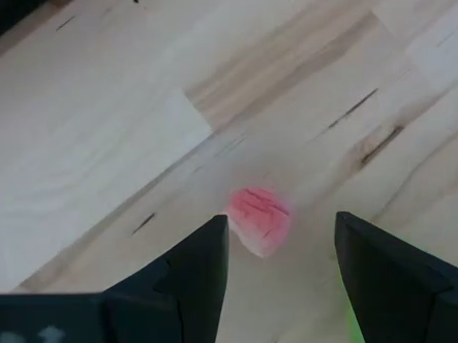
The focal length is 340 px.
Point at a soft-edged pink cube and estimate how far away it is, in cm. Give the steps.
Pixel: (256, 211)
Opposite edges: (233, 193), (282, 242)
Apparent size = sqrt((282 - 233)^2 + (242 - 193)^2) = 69 px
True size: about 3.0 cm
Distance from the camera = focal length * true size / apparent size = 340 * 3.0 / 69 = 14.8 cm
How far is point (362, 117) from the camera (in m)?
0.149
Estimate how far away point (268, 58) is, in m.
0.149
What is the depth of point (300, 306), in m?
0.148
